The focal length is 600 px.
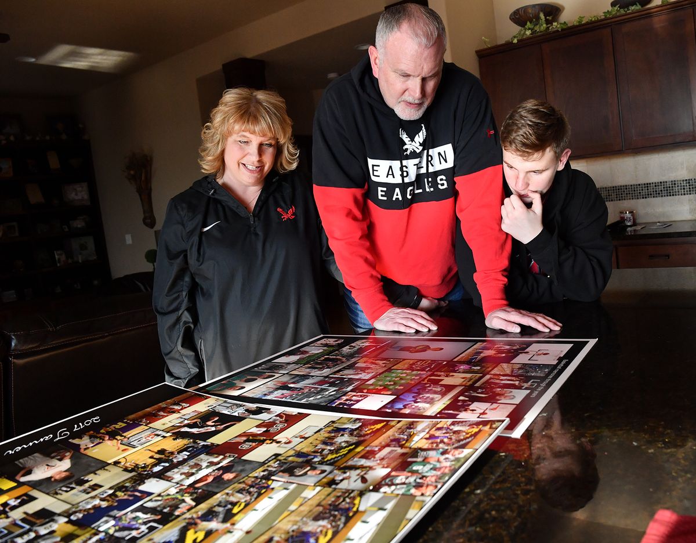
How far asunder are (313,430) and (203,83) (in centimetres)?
607

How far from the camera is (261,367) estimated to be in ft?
3.61

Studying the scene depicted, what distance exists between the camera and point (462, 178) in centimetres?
155

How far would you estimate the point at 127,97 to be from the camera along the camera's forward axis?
712 cm

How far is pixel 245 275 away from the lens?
5.62 feet

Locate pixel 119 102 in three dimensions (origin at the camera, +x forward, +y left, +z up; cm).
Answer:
(725, 274, 202)

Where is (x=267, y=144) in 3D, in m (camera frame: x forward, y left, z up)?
(1.78, 0.24, 0.37)

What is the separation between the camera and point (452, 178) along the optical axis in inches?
62.8

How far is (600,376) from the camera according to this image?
0.86m

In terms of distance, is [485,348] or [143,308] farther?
[143,308]

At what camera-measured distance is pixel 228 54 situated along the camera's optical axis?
580 centimetres

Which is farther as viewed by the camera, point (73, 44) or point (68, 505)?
point (73, 44)

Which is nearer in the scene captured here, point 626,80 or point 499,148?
point 499,148

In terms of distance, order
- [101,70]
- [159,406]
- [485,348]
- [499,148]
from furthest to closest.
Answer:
[101,70] > [499,148] > [485,348] > [159,406]

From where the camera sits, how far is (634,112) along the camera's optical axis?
12.4 ft

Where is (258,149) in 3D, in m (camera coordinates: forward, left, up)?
(1.77, 0.26, 0.36)

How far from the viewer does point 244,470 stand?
64 centimetres

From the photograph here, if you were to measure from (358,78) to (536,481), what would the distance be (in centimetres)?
125

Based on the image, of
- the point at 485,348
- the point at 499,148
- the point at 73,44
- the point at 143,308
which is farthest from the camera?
the point at 73,44

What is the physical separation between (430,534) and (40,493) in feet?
1.37

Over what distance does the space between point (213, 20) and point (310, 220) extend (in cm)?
423

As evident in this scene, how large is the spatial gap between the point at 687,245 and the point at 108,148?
6.61 meters

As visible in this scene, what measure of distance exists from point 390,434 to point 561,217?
3.42ft
